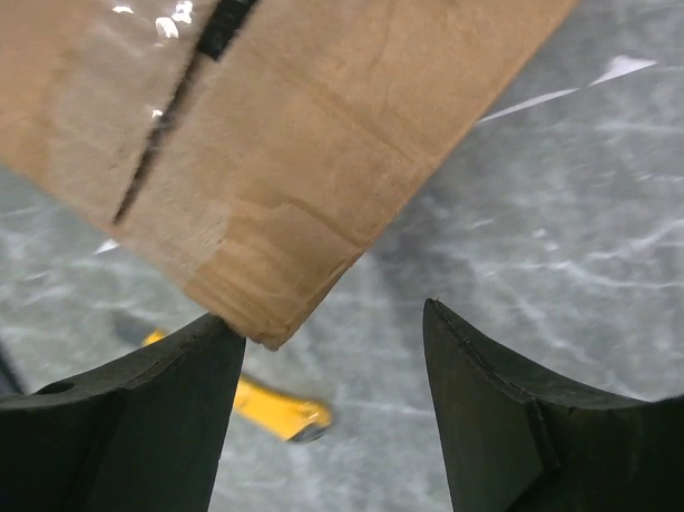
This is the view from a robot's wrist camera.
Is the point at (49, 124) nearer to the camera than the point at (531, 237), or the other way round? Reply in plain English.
The point at (49, 124), it seems.
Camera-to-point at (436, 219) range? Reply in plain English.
It's 246 millimetres away.
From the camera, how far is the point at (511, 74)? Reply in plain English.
Looks like 95 millimetres.
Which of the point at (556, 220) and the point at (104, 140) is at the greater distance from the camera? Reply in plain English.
The point at (556, 220) lies farther out.
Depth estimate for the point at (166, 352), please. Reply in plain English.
It's about 98 millimetres away.
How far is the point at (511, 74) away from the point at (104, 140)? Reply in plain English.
Just about 96 millimetres.
